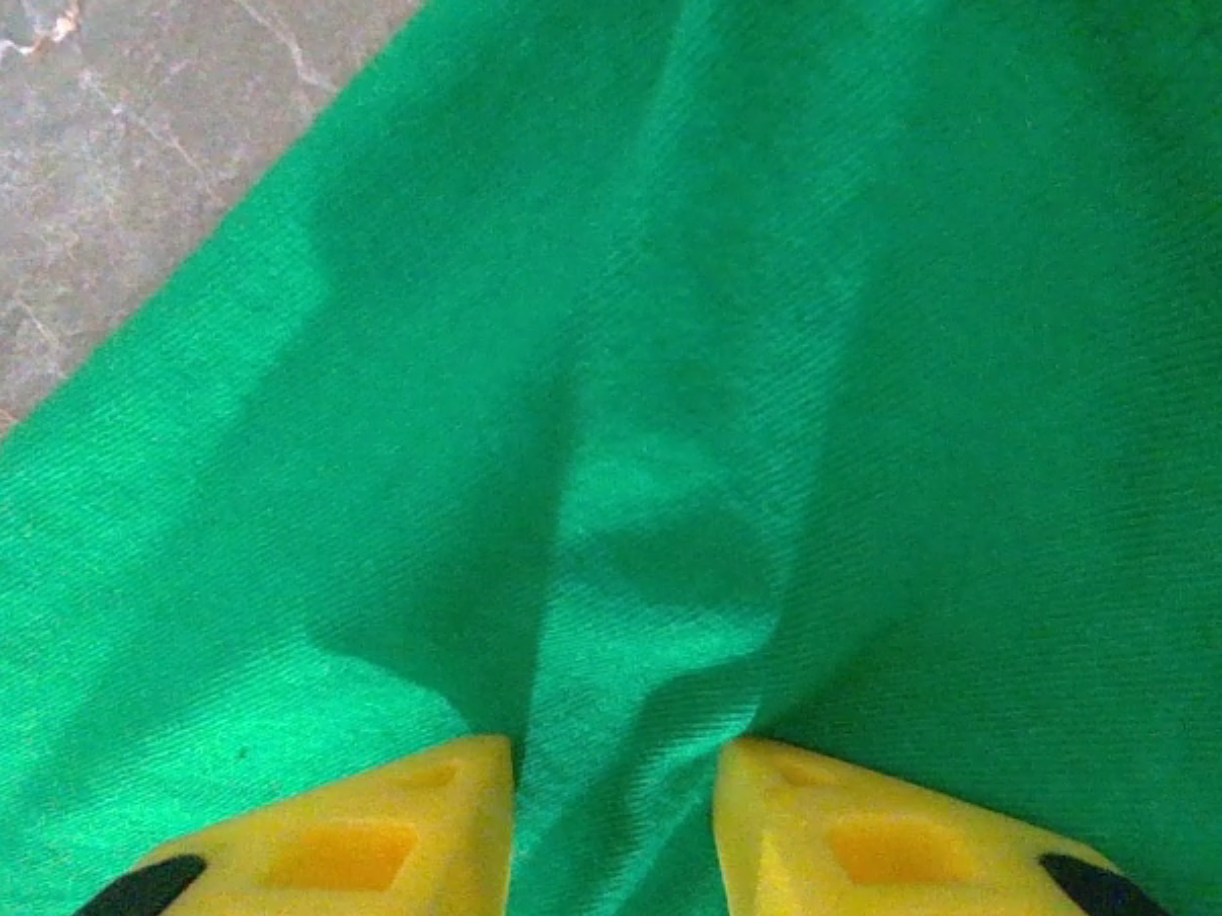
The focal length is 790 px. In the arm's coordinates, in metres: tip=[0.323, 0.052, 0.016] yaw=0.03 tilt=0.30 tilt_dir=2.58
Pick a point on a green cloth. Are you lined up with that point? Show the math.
Green cloth: at (685, 371)
Going straight down, the gripper lands at: (619, 769)
Offset right in the picture ≈ 0.007 m
Offset up in the picture ≈ 0.047 m
Picture right, in the arm's axes = (cos(yaw), sin(yaw)) = (cos(0.03), sin(0.03)) = (1.000, 0.030)
Picture up, in the arm's axes = (-sin(yaw), cos(yaw)) = (-0.030, 1.000)
Move = offset right * picture right + offset up * picture up = 0.007 * (1.000, 0.030) + 0.047 * (-0.030, 1.000) = (0.006, 0.047) m
New position = tip + move = (0.323, 0.052) + (0.006, 0.047) = (0.329, 0.099) m
Length of the move = sqrt(0.006^2 + 0.047^2) = 0.047 m
Lined up (within 0.02 m)? 0.047 >= 0.02, so no
